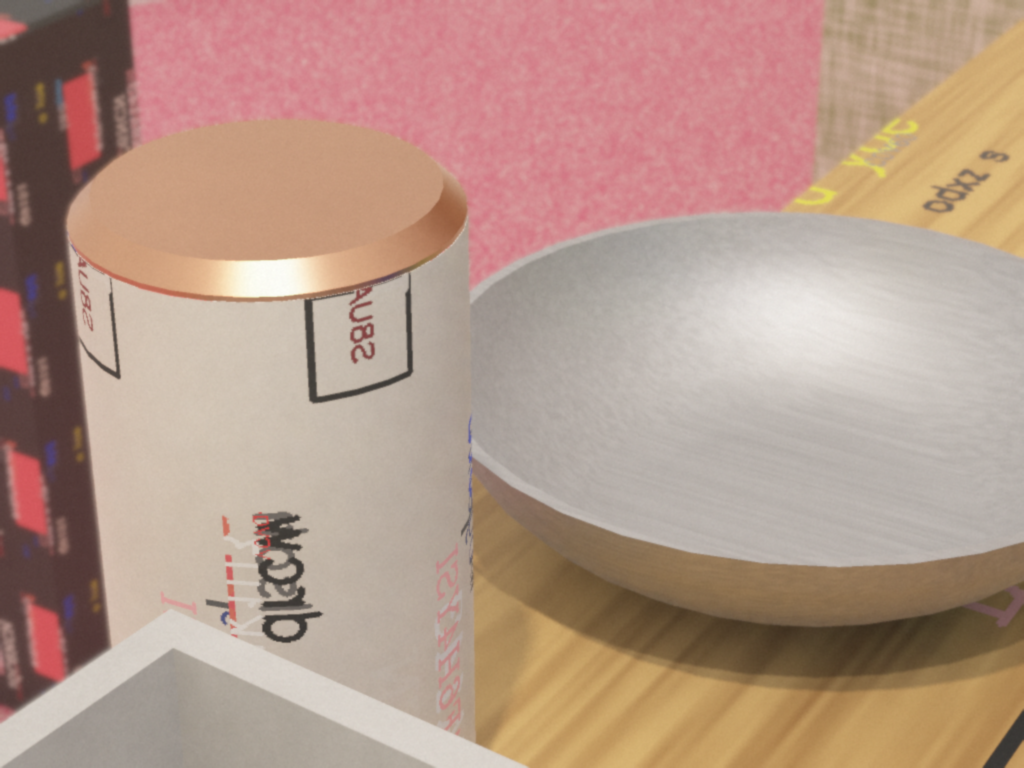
Looking at this photo, would you say the bowl @ column 761, row 413 is nearer to the camera than the can @ column 286, row 400? Write 1 for yes and 0 for no.
=> 0
Is the surface at column 947, row 579 at less than 900 mm from the camera? Write 1 for yes and 0 for no.
=> 1
Depth estimate for the surface at column 860, row 505, please. Answer in a sentence.
=> It's about 507 mm away.
